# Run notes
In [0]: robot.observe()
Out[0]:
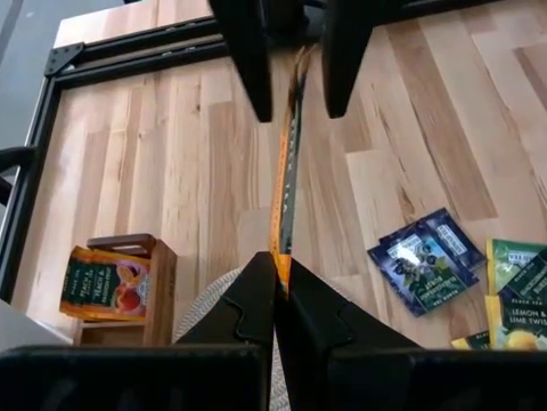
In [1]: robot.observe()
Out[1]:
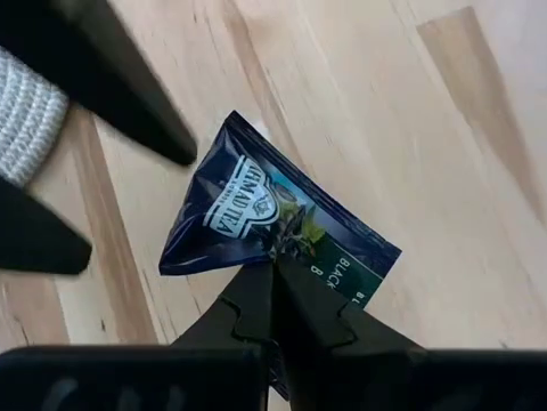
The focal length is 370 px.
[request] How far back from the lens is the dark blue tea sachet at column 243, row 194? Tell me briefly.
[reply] 10.4 cm or so.
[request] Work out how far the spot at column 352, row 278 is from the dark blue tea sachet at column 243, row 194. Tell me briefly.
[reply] Approximately 4.3 cm.
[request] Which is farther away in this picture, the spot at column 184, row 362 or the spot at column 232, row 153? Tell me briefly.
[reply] The spot at column 232, row 153, it's more distant.
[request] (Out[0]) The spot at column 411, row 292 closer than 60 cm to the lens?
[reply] Yes.
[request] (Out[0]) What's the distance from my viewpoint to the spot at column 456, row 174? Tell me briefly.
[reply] I'd say 40.5 cm.
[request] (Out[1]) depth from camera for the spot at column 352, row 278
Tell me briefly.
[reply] Maybe 11.5 cm.
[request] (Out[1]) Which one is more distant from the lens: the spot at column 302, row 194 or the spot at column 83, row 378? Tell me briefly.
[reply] The spot at column 302, row 194 is more distant.
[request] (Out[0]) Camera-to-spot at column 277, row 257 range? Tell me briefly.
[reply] Approximately 9.8 cm.
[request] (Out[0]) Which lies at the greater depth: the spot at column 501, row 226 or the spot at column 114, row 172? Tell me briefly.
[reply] I think the spot at column 114, row 172.
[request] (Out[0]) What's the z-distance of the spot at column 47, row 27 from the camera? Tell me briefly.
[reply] Somewhere near 215.0 cm.
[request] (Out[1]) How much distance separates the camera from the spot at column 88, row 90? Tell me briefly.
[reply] Somewhere near 6.3 cm.
